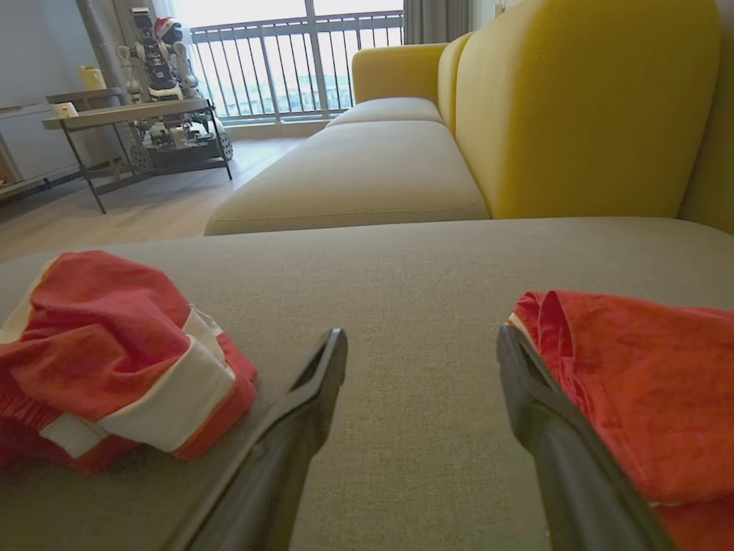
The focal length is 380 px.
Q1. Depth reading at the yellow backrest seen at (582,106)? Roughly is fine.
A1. 56cm

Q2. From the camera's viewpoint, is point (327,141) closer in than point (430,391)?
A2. no

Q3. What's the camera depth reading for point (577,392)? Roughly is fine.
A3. 20cm

